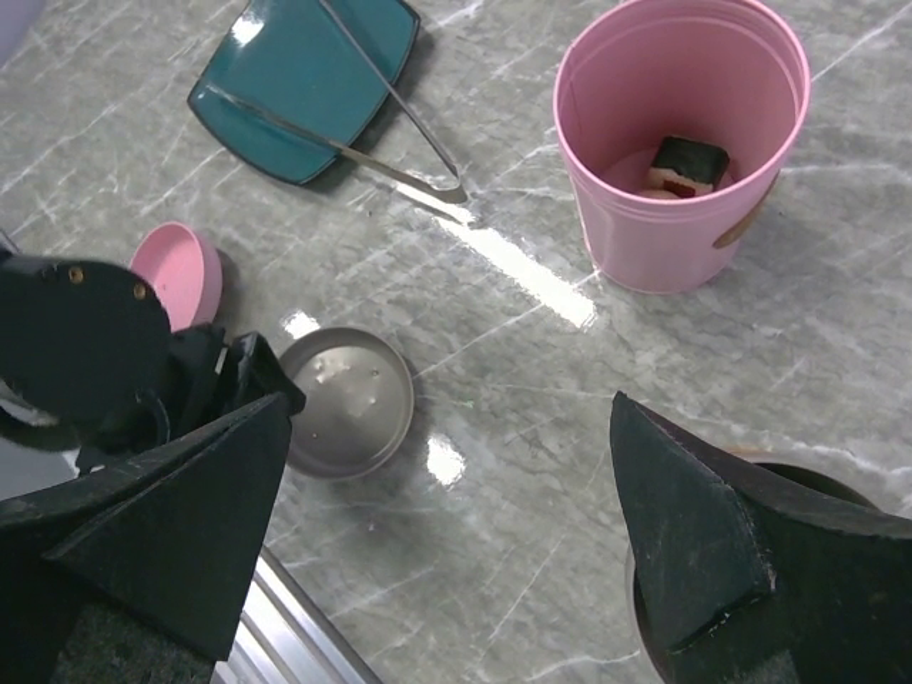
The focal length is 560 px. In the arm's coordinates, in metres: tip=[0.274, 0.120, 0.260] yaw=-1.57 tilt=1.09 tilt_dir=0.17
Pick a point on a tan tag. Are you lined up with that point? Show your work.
Tan tag: pixel (743, 215)
Where the gripper would land if lowered vertically: (571, 432)
Gap right in the picture ≈ 0.100 m
Gap up in the picture ≈ 0.101 m
Picture right, in the arm's axes = (cos(yaw), sin(yaw)) = (cos(-1.57), sin(-1.57)) = (0.001, -1.000)
Picture up, in the arm's axes = (-sin(yaw), cos(yaw)) = (1.000, 0.001)
Move = gap right * picture right + gap up * picture up = 0.100 * (0.001, -1.000) + 0.101 * (1.000, 0.001) = (0.101, -0.100) m
New position = tip + move = (0.274, 0.120) + (0.101, -0.100) = (0.375, 0.020) m
Distance to move = sqrt(0.101^2 + (-0.100)^2) = 0.142 m
Lined up (within 0.02 m)? 0.142 >= 0.02, so no
